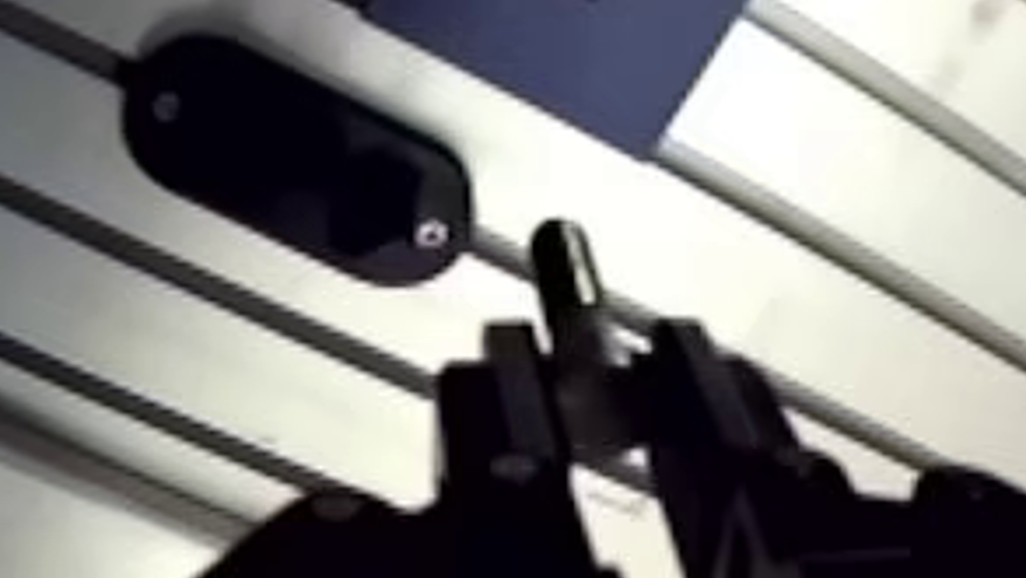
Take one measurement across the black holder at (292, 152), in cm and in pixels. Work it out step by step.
Real span ≈ 4.3 cm
Edges: (258, 228), (329, 87)
Apparent span = √((329 - 258)² + (228 - 87)²) = 158 px
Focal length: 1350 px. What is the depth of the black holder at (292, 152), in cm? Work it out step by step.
Distance = focal length · real span / apparent span = 1350 · 4.3 / 158 = 36.7 cm
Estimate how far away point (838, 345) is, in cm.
40.9
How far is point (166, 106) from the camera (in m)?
0.361
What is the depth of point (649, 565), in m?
0.448
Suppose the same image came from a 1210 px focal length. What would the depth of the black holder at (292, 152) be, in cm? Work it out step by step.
Distance = focal length · real span / apparent span = 1210 · 4.3 / 158 = 32.9 cm
